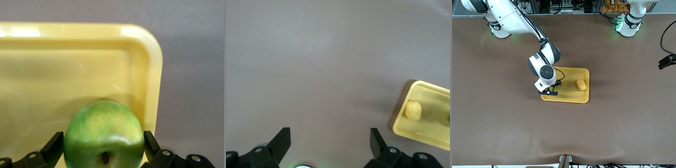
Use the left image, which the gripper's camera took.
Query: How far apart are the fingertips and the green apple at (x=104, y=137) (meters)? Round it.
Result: approx. 0.06 m
